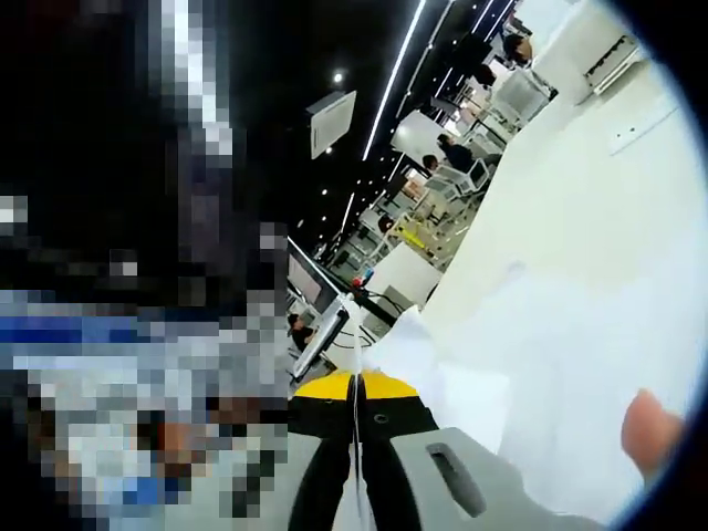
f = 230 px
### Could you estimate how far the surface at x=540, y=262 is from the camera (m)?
0.22

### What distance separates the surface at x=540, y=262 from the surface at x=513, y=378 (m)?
0.15

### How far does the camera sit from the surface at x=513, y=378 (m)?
0.16

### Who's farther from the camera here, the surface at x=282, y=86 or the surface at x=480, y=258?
surface at x=282, y=86

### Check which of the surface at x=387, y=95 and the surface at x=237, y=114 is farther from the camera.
surface at x=387, y=95

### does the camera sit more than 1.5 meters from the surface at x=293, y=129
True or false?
True.

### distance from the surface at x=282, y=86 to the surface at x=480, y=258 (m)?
2.84

